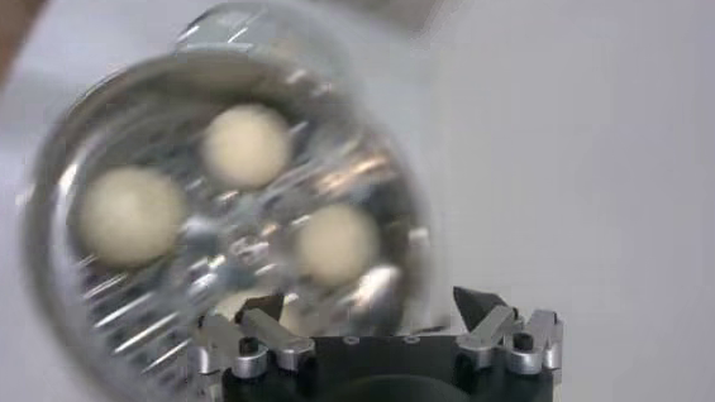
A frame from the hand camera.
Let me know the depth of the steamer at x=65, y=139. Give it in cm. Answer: It's about 27.7 cm away.
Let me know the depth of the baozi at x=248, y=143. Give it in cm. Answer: It's about 36.4 cm away.
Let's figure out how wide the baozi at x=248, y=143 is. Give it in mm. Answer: 78 mm, roughly.
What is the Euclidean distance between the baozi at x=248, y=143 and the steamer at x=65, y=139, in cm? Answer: approx 13.4 cm
